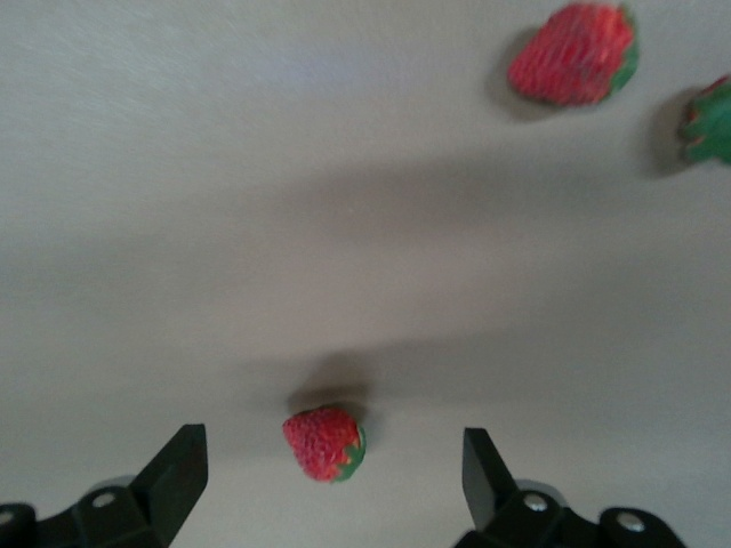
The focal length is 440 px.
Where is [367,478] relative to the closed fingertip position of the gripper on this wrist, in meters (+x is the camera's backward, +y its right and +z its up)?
(-0.060, 0.010, -0.043)

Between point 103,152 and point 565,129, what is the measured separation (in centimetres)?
17.9

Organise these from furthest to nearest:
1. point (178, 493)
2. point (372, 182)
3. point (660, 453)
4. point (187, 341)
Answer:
point (660, 453) > point (187, 341) > point (372, 182) > point (178, 493)

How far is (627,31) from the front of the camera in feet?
0.44

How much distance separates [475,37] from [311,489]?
0.22 m

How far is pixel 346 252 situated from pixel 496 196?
6.5 cm

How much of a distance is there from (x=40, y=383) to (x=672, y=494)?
0.32 meters

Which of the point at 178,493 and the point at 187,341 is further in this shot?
the point at 187,341

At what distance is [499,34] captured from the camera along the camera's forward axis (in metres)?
0.16

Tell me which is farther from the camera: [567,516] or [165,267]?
[165,267]

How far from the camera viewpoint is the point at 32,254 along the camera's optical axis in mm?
183

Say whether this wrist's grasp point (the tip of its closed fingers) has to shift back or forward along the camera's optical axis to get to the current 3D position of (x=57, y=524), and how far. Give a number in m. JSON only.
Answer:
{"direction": "back", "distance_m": 0.060}

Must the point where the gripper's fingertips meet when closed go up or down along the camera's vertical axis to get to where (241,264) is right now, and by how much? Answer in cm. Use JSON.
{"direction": "up", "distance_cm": 6.5}

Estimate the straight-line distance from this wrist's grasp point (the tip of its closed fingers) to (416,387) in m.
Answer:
0.05

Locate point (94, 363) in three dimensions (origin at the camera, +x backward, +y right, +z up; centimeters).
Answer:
(-20.0, -12.5, -4.0)

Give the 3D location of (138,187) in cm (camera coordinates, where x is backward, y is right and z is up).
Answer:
(-17.4, -9.1, 3.5)

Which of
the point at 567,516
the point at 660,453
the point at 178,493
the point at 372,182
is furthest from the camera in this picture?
the point at 660,453

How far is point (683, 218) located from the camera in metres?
0.18

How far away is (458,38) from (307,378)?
0.503 feet

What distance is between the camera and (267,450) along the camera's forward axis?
0.712 ft

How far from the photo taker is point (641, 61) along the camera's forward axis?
0.533 ft

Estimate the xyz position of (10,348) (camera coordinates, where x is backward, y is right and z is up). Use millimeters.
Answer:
(-197, -161, -33)

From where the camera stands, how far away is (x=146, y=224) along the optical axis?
0.18 meters

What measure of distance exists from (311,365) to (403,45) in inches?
5.41

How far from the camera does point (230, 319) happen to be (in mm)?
193

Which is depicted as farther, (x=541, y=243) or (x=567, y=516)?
(x=541, y=243)

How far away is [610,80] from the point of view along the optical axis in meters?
0.14
